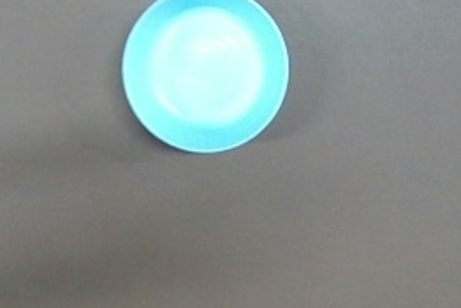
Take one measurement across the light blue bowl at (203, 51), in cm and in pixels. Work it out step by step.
True size ≈ 12.5 cm
Opposite edges: (122, 69), (287, 69)
Apparent size = 287 - 122 = 165 px
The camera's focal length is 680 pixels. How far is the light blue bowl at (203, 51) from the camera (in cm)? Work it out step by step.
Distance = focal length * true size / apparent size = 680 * 12.5 / 165 = 51.5 cm
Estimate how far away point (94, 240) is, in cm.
56.3
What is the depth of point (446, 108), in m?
0.532
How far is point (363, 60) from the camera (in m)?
0.526
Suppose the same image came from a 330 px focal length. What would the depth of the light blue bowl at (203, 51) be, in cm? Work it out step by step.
Distance = focal length * true size / apparent size = 330 * 12.5 / 165 = 25.0 cm
